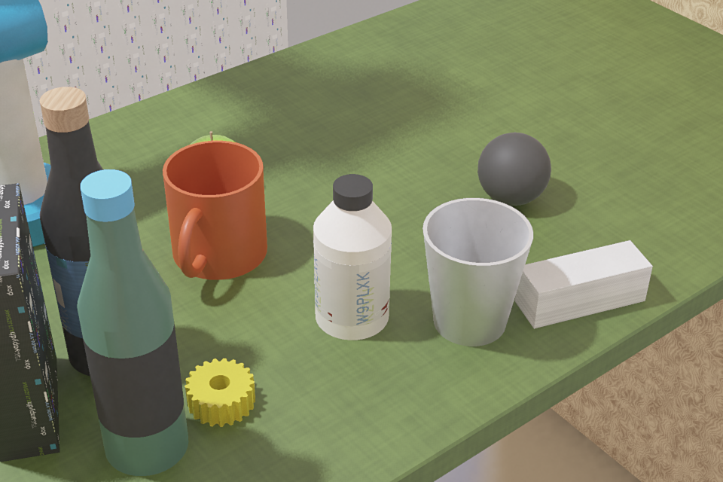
Tell me how far it is between the block at column 583, row 284 and the cup at column 472, row 287.
(1) 109mm (2) 418mm (3) 213mm
1
From the viewpoint of this shot, is the block at column 583, row 284 under 600mm away?
(1) No (2) Yes
1
How far is the mug at column 218, row 220 from me, looking through this camera?
(1) 2031mm (2) 435mm (3) 940mm
3
Let me know whether the cup at column 472, row 287 is farther from the camera than 1000mm.
(1) No (2) Yes
1
Distance from the mug at column 218, row 220 to the bottle at column 352, row 262?
(1) 30mm (2) 133mm (3) 63mm
2
